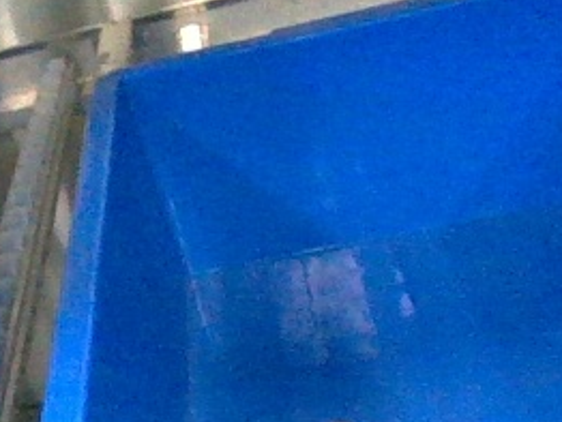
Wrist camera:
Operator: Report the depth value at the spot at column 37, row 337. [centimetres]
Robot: Depth: 66.6 centimeters.
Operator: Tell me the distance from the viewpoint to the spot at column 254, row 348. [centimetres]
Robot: I'd estimate 58.7 centimeters.
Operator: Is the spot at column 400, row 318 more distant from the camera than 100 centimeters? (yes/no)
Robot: no
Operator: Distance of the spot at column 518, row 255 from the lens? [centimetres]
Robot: 62.5 centimeters.
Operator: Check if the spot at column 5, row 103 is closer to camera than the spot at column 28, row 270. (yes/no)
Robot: no
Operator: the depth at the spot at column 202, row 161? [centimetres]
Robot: 60.6 centimeters or so.
